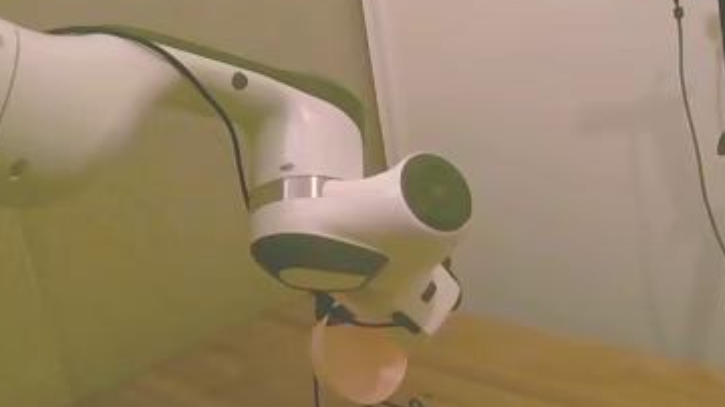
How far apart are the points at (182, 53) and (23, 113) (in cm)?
14.9
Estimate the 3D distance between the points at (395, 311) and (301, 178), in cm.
18.1
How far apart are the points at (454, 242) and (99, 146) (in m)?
0.281
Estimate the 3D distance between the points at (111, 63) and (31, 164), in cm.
8.8
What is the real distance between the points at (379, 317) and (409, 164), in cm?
23.3
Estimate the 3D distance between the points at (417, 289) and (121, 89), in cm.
34.0
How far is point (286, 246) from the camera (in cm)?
60.6
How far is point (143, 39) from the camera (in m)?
0.549
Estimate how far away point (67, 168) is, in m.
0.469
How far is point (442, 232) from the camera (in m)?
0.619
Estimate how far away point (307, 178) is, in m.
0.620
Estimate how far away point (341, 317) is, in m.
0.865
